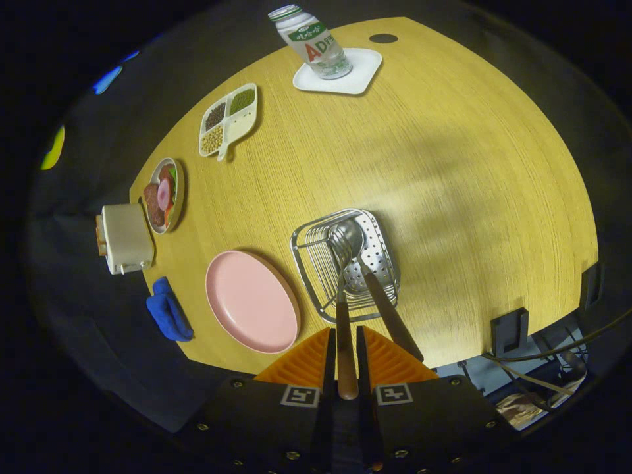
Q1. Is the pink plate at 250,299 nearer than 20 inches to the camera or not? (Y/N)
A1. Y.

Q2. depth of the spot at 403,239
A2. Approx. 9.2 inches.

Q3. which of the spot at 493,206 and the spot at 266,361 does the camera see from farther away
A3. The spot at 266,361.

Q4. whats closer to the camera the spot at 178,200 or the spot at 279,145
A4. The spot at 279,145.

